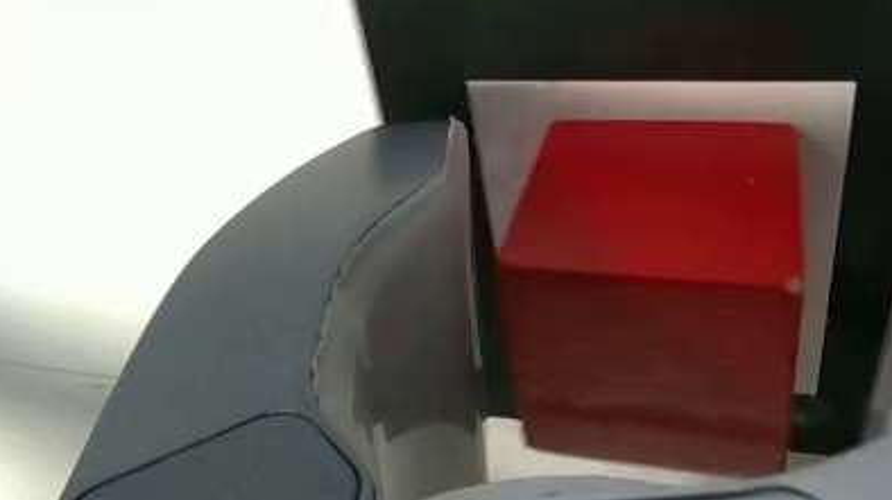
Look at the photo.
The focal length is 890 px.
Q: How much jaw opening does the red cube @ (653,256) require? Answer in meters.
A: 0.040 m.
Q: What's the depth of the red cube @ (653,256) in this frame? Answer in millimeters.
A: 119 mm.
